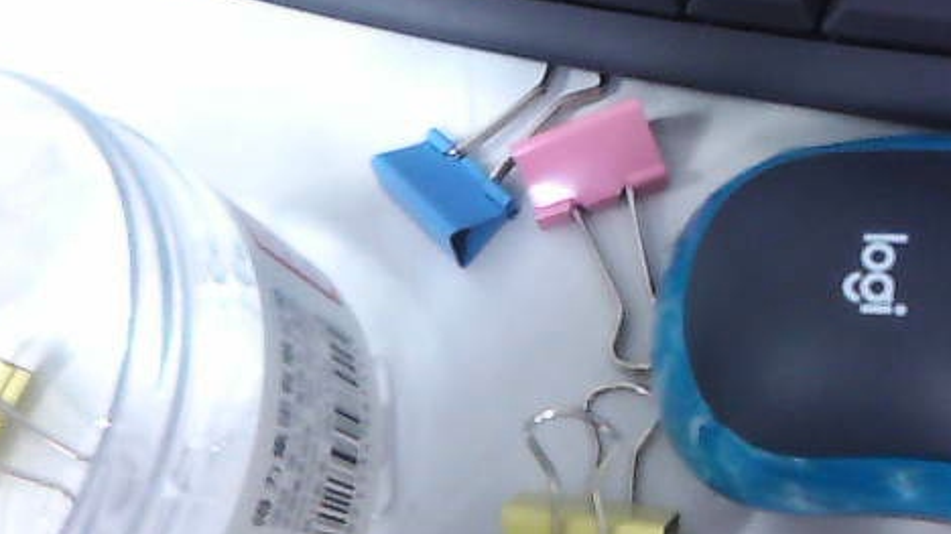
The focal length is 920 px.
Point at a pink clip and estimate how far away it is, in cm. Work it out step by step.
Position in the image: (582, 163)
Edge pixels: (527, 188), (656, 139)
Apparent size = √((656 − 527)² + (188 − 139)²) = 138 px
Actual size ≈ 2.5 cm
Distance from the camera = focal length × actual size ÷ apparent size = 920 × 2.5 ÷ 138 = 16.7 cm
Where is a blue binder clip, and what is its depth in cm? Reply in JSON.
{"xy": [460, 204], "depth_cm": 17.1}
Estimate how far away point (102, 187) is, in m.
0.119
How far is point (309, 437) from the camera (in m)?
0.129
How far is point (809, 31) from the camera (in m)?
0.157
